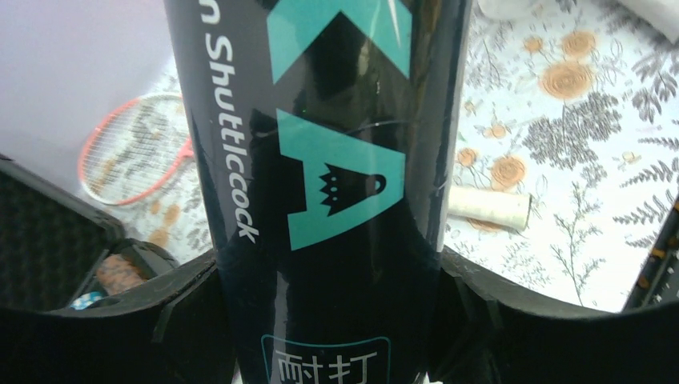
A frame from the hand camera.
The separation between the fingertips and the long black tube at x=320, y=120 measures ten centimetres.
